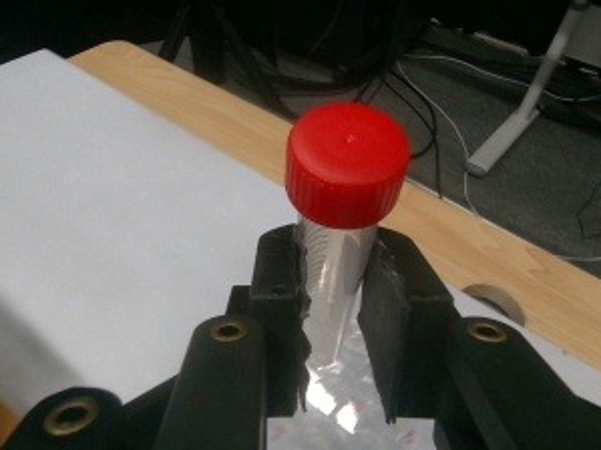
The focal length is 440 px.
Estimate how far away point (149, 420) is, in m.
0.066
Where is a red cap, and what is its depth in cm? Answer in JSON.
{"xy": [346, 145], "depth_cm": 6.2}
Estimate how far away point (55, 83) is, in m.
0.463
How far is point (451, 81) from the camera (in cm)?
167.9
